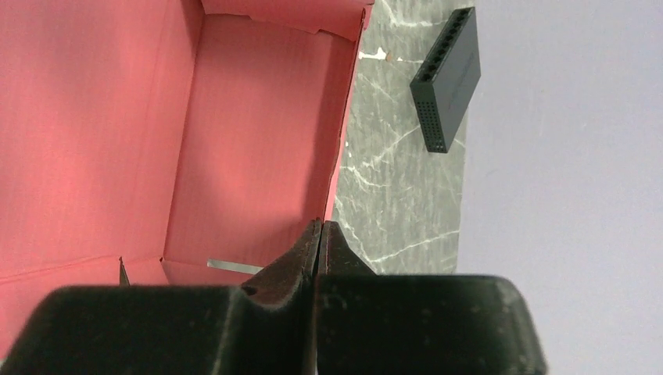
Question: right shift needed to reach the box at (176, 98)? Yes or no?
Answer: no

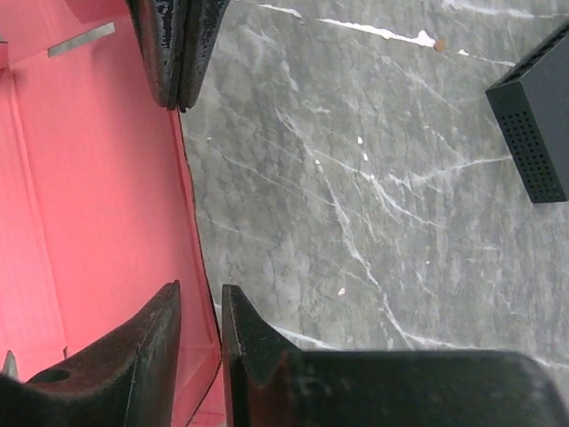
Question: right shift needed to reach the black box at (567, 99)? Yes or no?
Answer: yes

